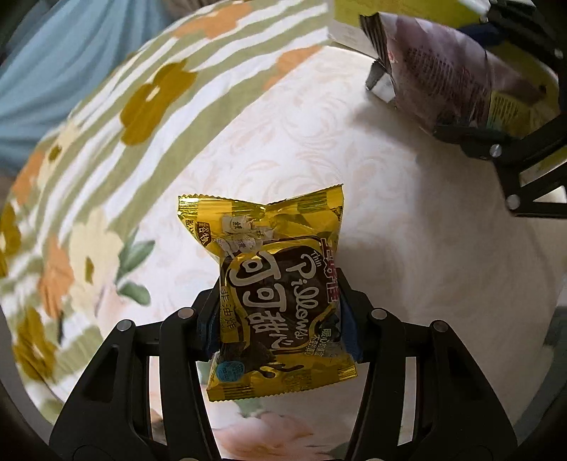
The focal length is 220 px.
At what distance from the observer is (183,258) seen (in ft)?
0.451

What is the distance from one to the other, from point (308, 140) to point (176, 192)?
0.109 metres

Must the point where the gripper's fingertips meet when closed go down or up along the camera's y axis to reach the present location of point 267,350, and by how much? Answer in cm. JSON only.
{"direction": "down", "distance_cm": 2.4}

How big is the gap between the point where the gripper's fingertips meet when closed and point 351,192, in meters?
0.069

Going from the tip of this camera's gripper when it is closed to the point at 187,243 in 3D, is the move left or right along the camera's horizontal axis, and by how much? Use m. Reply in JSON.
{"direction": "left", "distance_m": 0.066}

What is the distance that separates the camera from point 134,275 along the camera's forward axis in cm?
13.8

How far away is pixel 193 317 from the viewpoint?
0.247ft

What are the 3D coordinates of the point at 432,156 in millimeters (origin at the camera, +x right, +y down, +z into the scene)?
(119, -50, 141)

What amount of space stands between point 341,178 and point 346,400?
0.151 metres

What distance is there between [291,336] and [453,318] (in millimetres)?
118

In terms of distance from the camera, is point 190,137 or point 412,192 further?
point 190,137

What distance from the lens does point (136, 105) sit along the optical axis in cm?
42.5

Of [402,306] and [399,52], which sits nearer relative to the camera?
[399,52]

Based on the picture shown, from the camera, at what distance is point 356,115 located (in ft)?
0.514

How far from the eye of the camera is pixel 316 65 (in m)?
0.188

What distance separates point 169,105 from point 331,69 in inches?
15.57

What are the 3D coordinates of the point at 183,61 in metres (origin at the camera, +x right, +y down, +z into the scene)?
(-0.284, -0.443, 0.452)

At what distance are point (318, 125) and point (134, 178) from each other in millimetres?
409

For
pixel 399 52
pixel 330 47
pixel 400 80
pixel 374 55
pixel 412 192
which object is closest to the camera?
pixel 399 52

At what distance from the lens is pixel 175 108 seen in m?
0.398

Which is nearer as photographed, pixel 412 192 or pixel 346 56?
pixel 412 192

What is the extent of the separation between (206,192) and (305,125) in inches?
3.54

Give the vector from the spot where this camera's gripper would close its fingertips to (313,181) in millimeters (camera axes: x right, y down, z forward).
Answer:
(20, -59, 13)

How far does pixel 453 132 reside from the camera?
3.76 inches

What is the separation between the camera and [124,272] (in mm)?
142

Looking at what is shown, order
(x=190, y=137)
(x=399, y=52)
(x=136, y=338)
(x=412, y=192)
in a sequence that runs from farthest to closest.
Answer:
(x=190, y=137), (x=412, y=192), (x=399, y=52), (x=136, y=338)

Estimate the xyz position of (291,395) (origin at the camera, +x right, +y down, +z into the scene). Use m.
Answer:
(0.005, 0.114, 0.107)
